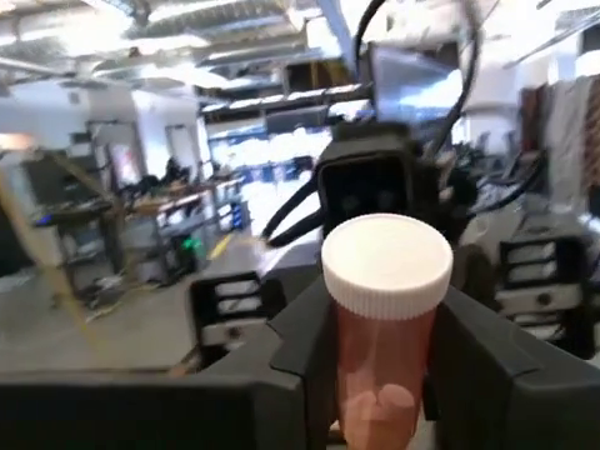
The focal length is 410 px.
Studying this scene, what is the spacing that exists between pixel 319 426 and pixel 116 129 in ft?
18.152

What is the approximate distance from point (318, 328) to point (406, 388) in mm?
32

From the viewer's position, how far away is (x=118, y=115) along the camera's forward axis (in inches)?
198.14

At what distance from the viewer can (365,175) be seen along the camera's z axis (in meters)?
0.202

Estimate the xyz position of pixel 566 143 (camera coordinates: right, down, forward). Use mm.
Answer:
(2456, -756, 3487)

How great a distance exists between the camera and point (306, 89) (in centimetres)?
510.1

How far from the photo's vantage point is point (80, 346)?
3.096 m

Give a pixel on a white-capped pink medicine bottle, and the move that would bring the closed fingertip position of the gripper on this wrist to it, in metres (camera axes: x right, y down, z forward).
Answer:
(381, 328), offset (-0.004, 0.001, -0.028)

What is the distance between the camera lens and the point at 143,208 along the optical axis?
4649mm

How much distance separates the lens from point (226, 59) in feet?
16.527

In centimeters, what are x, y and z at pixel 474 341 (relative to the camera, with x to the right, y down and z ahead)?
(3.0, 2.0, 6.7)

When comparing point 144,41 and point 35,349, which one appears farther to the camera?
point 144,41

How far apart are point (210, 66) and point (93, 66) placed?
132.2 centimetres

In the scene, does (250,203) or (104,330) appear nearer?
(104,330)

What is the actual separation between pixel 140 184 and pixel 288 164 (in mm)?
1762

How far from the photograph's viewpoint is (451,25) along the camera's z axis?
439.6 cm

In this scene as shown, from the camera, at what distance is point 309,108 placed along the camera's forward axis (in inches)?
199.27

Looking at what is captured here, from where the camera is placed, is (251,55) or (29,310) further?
(251,55)
